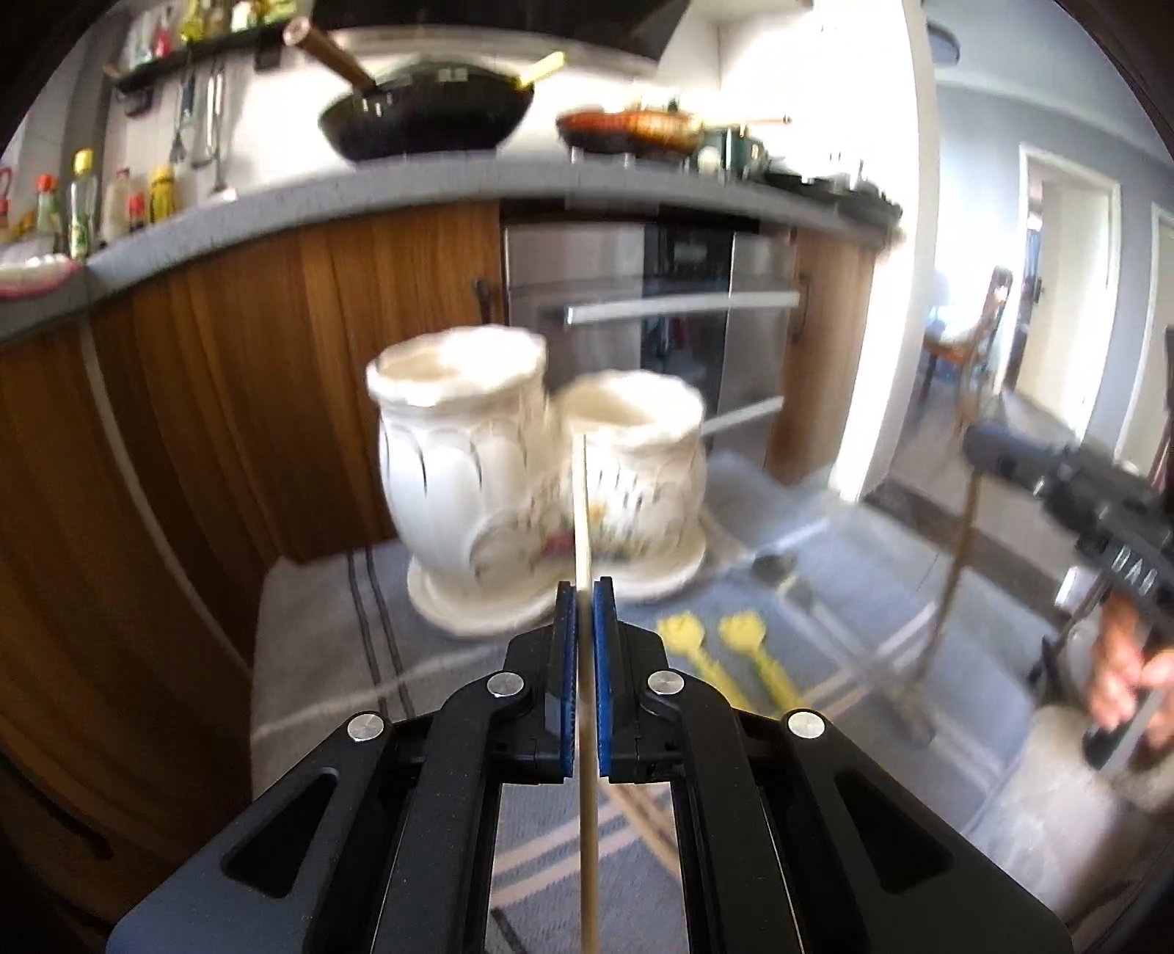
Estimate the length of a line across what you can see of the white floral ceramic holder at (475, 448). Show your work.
True size ≈ 15.7 cm
Opposite edges: (385, 495), (699, 446)
Apparent size = sqrt((699 - 385)^2 + (495 - 446)^2) = 318 px
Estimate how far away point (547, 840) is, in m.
0.150
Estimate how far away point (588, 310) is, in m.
0.502
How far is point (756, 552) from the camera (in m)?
0.310
